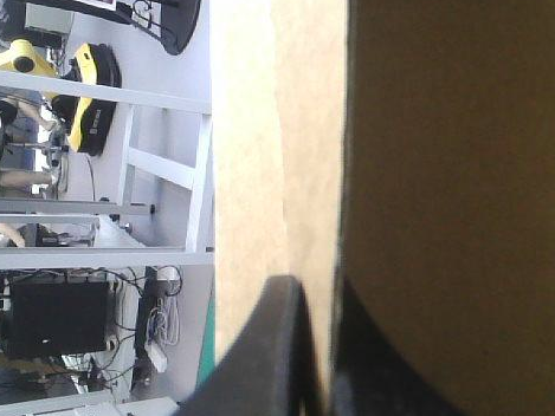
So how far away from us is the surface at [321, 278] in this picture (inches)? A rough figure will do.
4 inches
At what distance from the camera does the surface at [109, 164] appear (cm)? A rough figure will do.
352 centimetres
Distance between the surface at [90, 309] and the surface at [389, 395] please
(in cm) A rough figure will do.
282 centimetres
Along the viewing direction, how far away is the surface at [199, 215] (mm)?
2075 millimetres
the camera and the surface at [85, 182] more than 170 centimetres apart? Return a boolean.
true
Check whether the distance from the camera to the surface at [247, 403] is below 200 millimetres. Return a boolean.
true
